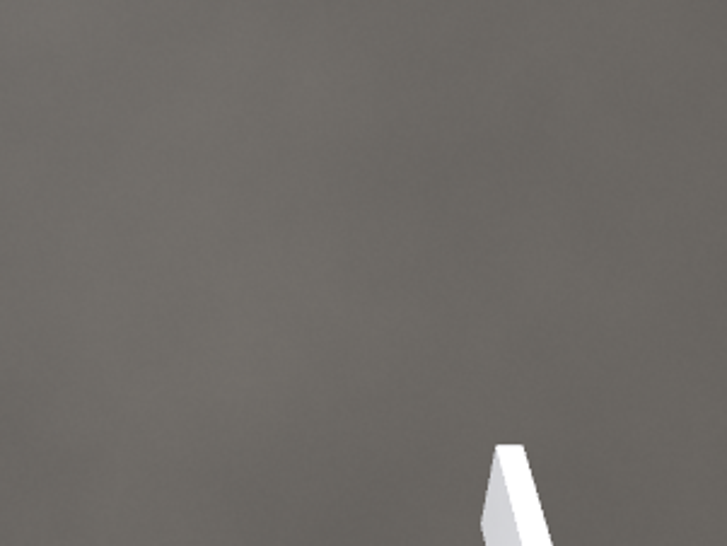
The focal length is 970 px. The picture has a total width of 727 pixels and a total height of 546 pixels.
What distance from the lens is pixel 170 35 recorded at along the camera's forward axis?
155mm

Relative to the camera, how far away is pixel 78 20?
0.503ft

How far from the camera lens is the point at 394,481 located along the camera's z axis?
163 mm

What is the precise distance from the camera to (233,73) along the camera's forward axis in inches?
6.17

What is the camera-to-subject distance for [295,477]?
6.35 inches

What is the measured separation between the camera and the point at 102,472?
0.518 feet

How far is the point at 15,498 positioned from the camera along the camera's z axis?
157 millimetres

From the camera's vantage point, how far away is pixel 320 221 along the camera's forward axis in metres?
0.159
